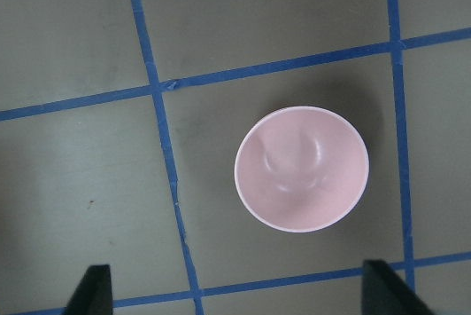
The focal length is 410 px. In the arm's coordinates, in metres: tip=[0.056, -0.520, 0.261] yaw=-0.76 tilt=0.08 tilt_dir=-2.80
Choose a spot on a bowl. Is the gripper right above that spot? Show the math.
Bowl: at (301, 171)
Spot straight below the gripper: (227, 135)
Offset right in the image ≈ 0.074 m
Offset up in the image ≈ -0.037 m
Image right, in the arm's axes = (cos(yaw), sin(yaw)) = (cos(-0.76), sin(-0.76)) = (0.725, -0.689)
Image up, in the arm's axes = (-sin(yaw), cos(yaw)) = (0.689, 0.725)
Move = offset right × image right + offset up × image up = 0.074 × (0.725, -0.689) + (-0.037) × (0.689, 0.725) = (0.028, -0.078) m
Goal = tip + move = (0.056, -0.520) + (0.028, -0.078) = (0.084, -0.598) m
Length of the move = √(0.028² + (-0.078)²) = 0.083 m
Lined up (within 0.02 m)? 0.083 ≥ 0.02, so no
